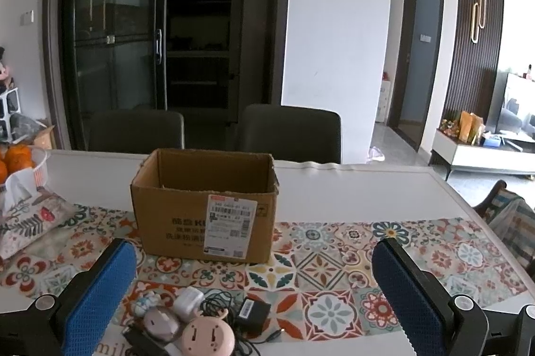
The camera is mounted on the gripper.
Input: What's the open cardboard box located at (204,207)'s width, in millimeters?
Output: Around 233mm, I'd say.
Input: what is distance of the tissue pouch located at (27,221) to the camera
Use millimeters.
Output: It's roughly 459mm from the lens.
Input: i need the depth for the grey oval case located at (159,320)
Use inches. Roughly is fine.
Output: 14in, roughly.
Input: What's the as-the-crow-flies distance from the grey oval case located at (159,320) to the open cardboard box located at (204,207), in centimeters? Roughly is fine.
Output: Approximately 19cm.
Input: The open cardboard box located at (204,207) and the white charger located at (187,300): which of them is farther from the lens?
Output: It's the open cardboard box.
